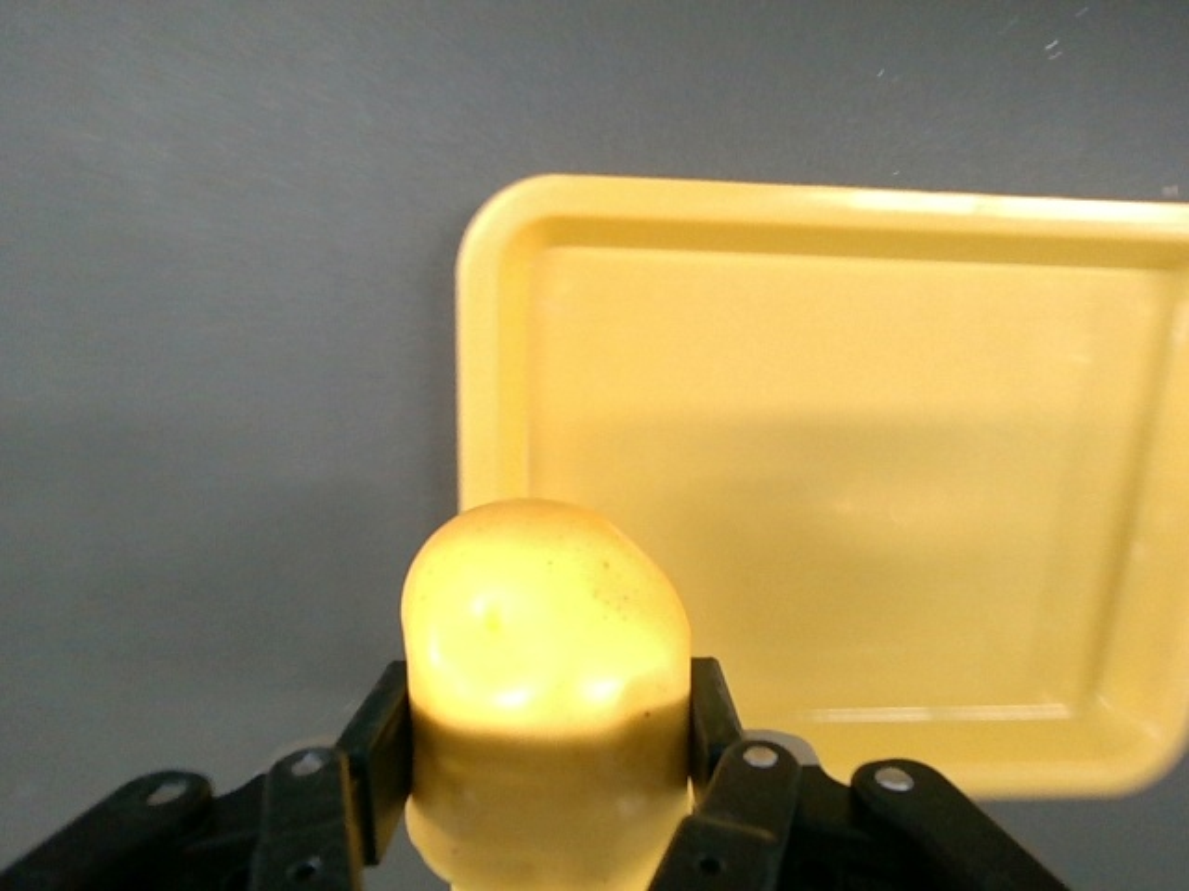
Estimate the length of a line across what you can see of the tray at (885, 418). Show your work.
Physical span ≈ 24.7 cm
Opposite edges: (811, 741), (836, 188)
Apparent span = √((836 − 811)² + (741 − 188)²) = 554 px
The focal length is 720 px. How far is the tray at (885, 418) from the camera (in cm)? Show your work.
Depth = focal length × physical span ÷ apparent span = 720 × 24.7 ÷ 554 = 32.1 cm
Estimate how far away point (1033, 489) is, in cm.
33.2
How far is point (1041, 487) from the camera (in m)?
0.332
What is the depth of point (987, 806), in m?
0.374
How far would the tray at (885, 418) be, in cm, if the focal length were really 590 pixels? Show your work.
Depth = focal length × physical span ÷ apparent span = 590 × 24.7 ÷ 554 = 26.3 cm
